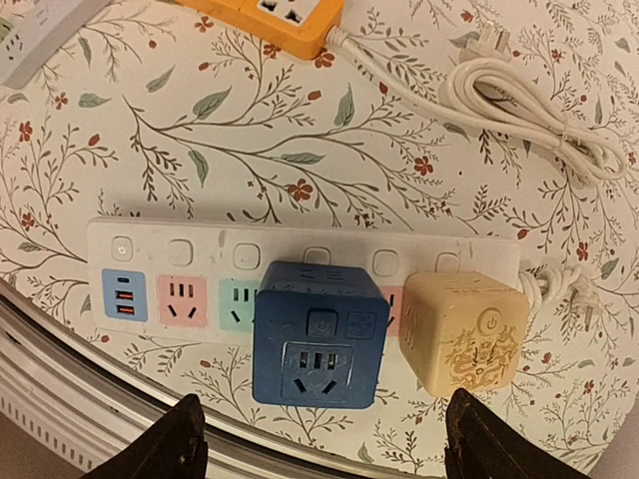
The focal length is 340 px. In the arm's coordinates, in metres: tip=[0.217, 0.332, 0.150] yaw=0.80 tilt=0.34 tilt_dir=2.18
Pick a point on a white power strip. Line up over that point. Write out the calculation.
White power strip: at (176, 279)
Where the gripper would land: (316, 347)
Offset right in the image ≈ -0.085 m
Offset up in the image ≈ 0.018 m
Image right, in the arm's axes = (cos(yaw), sin(yaw)) = (cos(0.80), sin(0.80)) = (0.697, 0.717)
Image up, in the arm's axes = (-sin(yaw), cos(yaw)) = (-0.717, 0.697)
Move = offset right × image right + offset up × image up = -0.085 × (0.697, 0.717) + 0.018 × (-0.717, 0.697) = (-0.072, -0.048) m
Target = tip + move = (0.217, 0.332) + (-0.072, -0.048) = (0.145, 0.284) m
Distance to move = √((-0.072)² + (-0.048)²) = 0.087 m
Lined up before the move (within 0.02 m)? 0.087 ≥ 0.02, so no
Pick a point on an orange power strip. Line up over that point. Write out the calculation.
Orange power strip: at (281, 22)
Where the gripper would land: (316, 347)
Offset right in the image ≈ -0.015 m
Offset up in the image ≈ 0.179 m
Image right, in the arm's axes = (cos(yaw), sin(yaw)) = (cos(0.80), sin(0.80)) = (0.697, 0.717)
Image up, in the arm's axes = (-sin(yaw), cos(yaw)) = (-0.717, 0.697)
Move = offset right × image right + offset up × image up = -0.015 × (0.697, 0.717) + 0.179 × (-0.717, 0.697) = (-0.139, 0.114) m
Target = tip + move = (0.217, 0.332) + (-0.139, 0.114) = (0.078, 0.446) m
Distance to move = √((-0.139)² + 0.114²) = 0.180 m
Lined up before the move (within 0.02 m)? 0.180 ≥ 0.02, so no
